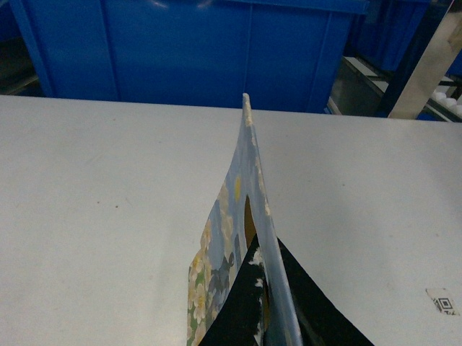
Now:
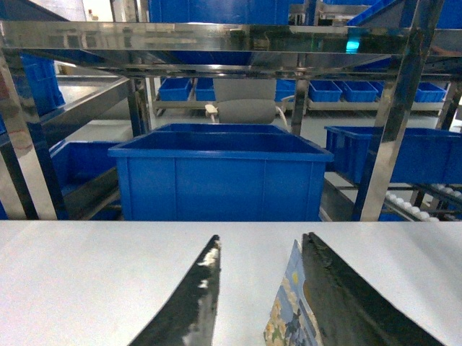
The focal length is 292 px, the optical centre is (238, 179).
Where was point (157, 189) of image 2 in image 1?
[81, 50]
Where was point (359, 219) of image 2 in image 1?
[386, 115]
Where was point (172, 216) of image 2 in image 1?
[110, 95]
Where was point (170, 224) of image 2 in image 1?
[95, 104]
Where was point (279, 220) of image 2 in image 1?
[268, 110]
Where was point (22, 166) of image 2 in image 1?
out of view
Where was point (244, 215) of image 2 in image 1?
[216, 99]
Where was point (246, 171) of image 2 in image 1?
[219, 24]
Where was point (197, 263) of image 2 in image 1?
on the gripper
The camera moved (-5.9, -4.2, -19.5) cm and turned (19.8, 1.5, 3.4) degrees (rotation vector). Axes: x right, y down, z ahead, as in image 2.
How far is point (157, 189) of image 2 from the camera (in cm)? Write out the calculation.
Match in image 1: (81, 50)
Lens distortion: small
Corrected for the turn = (81, 50) rotated by (-19.8, -1.5, -3.4) degrees = (80, 166)
Parallax in x = 80 - 157 = -77 px
Pixels from centre = 80 - 238 = -158 px
Depth = (focal length · move right - pixels from centre · move ahead) / parallax = (292 · (-5.9) - (-158) · (-19.5)) / (-77) = (-1722.8 - 3081) / (-77) = -4803.8 / (-77) = 62.4 cm
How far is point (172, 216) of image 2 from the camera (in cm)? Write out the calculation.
Match in image 1: (110, 95)
Lens distortion: small
Corrected for the turn = (110, 95) rotated by (-19.8, -1.5, -3.4) degrees = (103, 205)
Parallax in x = 103 - 172 = -69 px
Pixels from centre = 103 - 238 = -135 px
Depth = (focal length · move right - pixels from centre · move ahead) / parallax = (292 · (-5.9) - (-135) · (-19.5)) / (-69) = (-1722.8 - 2632.5) / (-69) = -4355.3 / (-69) = 63.1 cm
